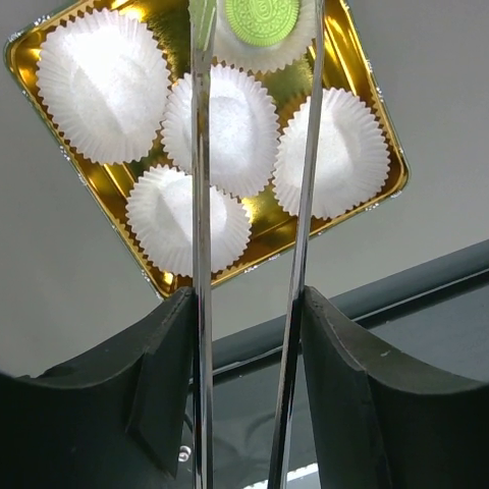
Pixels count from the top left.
Q: Under 8 centimetres from my fingertips to the green cookie?
A: no
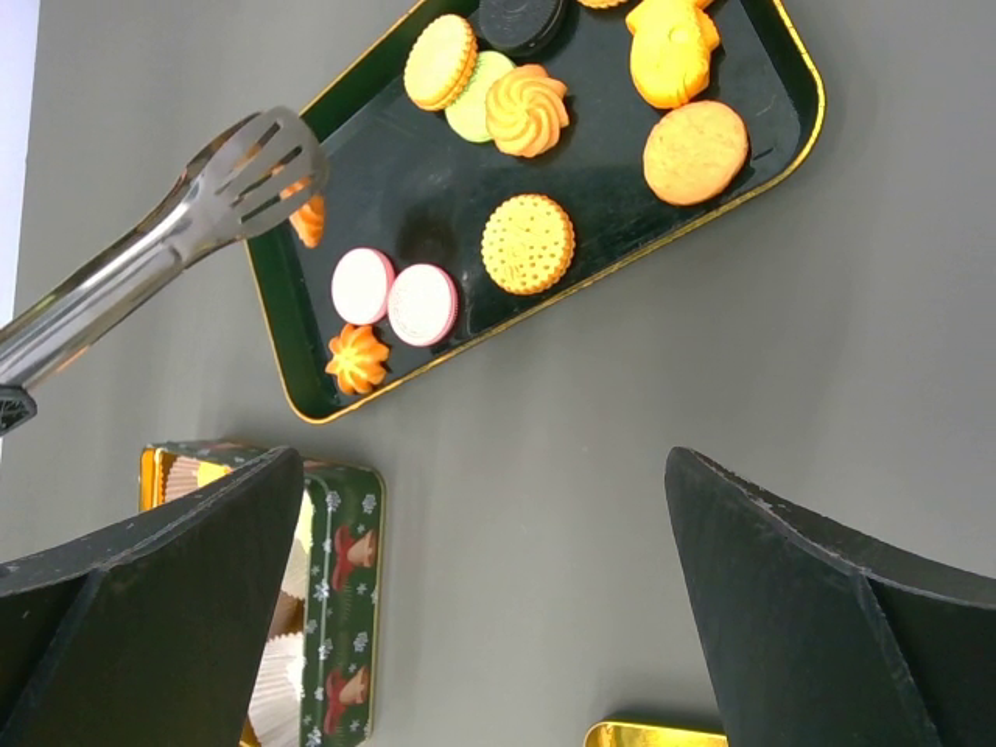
Q: Under 8 centimetres from my fingertips to the round orange cookie at (696, 148)?
A: no
